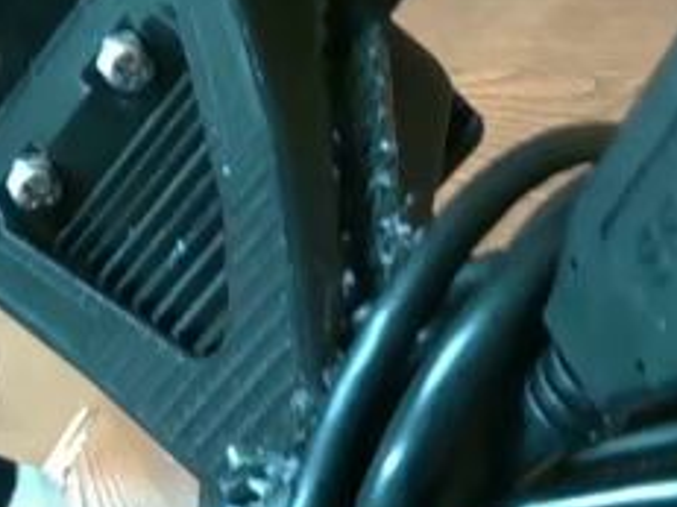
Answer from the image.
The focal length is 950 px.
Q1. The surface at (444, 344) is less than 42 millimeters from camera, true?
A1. No

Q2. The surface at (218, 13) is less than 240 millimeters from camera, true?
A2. Yes

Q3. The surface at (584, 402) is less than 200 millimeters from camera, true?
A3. Yes

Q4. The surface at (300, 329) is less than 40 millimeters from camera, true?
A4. No

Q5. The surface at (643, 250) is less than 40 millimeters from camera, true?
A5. No

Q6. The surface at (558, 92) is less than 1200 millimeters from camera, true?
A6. Yes

